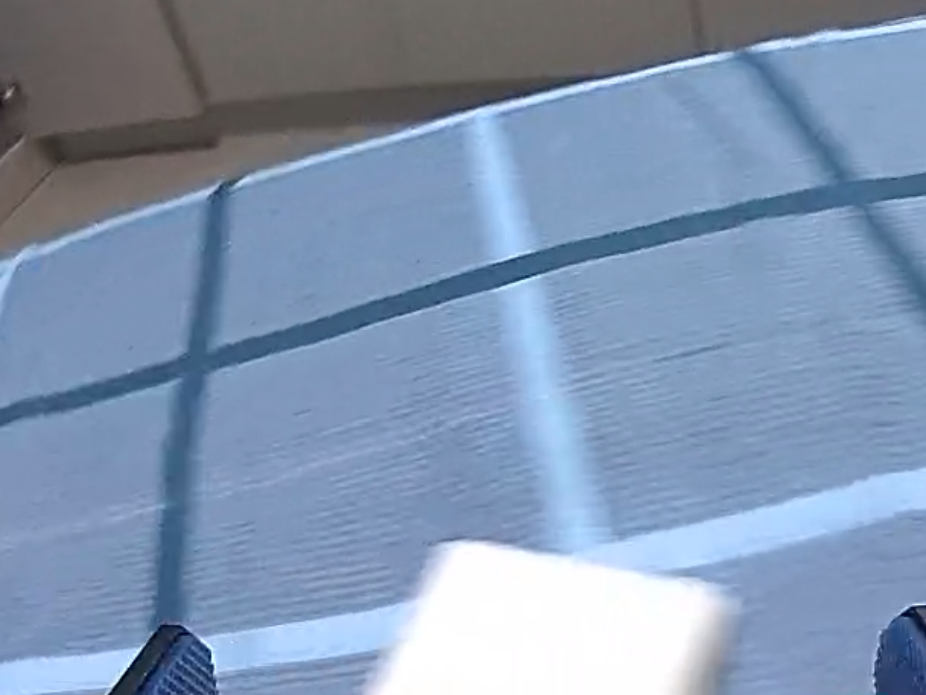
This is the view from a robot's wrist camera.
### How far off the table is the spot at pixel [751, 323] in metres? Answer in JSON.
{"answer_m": 0.000}

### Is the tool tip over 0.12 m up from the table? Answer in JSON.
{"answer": false}

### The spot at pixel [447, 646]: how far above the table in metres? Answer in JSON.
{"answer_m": 0.026}

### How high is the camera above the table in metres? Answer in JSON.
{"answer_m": 0.171}

